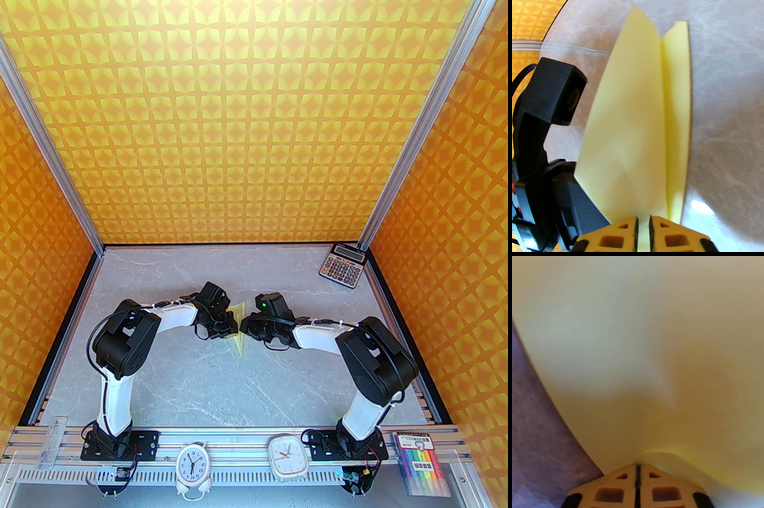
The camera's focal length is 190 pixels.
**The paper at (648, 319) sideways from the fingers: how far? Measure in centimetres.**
Right by 0.9 cm

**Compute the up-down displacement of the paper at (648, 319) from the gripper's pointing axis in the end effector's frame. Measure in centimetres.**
Up by 7.2 cm

